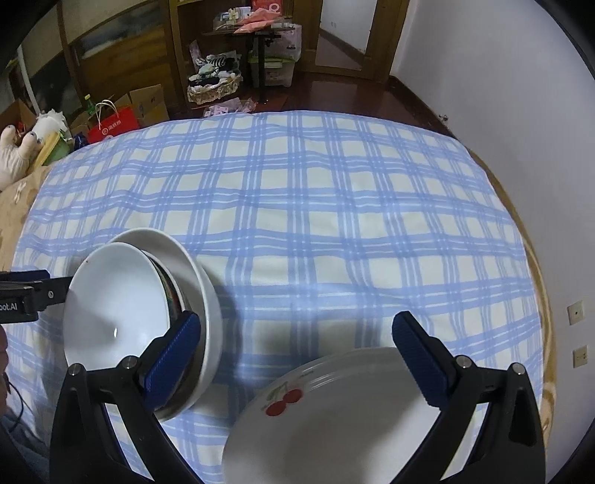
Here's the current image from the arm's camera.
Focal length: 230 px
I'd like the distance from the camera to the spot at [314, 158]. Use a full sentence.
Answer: The distance from the camera to the spot at [314, 158] is 10.2 inches.
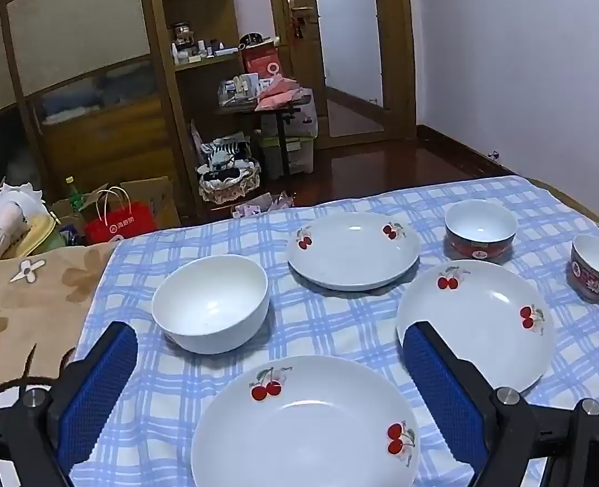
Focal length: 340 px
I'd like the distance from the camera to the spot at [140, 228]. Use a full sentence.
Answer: The distance from the camera to the spot at [140, 228] is 41.7 inches.
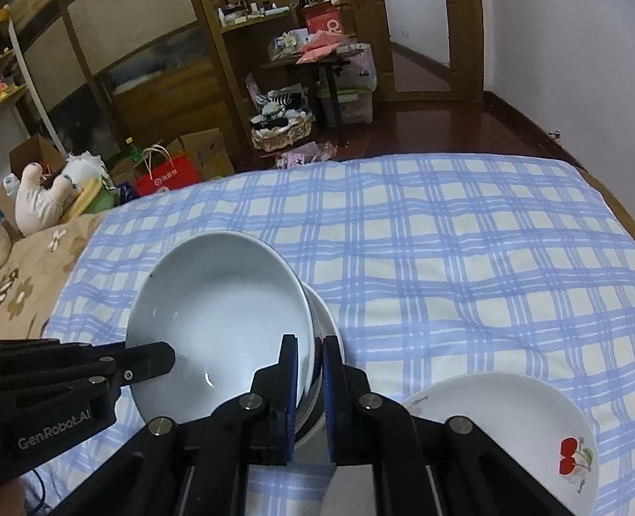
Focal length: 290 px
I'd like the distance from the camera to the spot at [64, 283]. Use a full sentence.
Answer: The distance from the camera to the spot at [64, 283] is 14.4 inches.
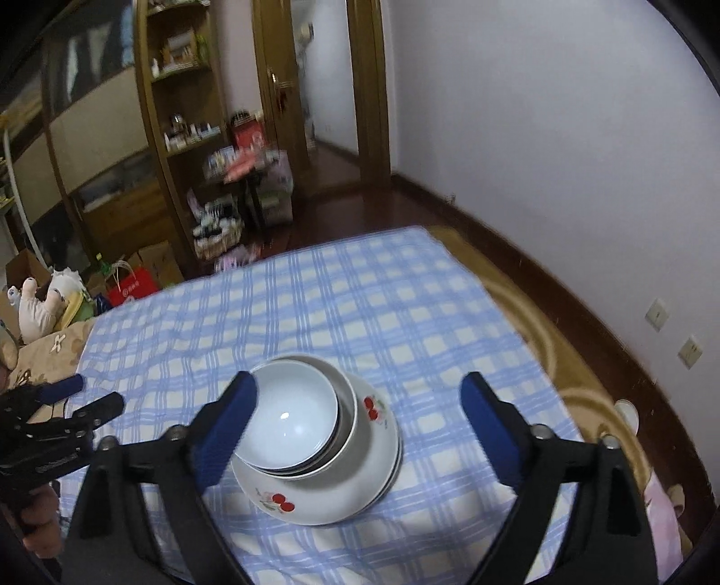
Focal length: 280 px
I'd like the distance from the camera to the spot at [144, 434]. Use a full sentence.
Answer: The distance from the camera to the spot at [144, 434] is 11.0 inches.
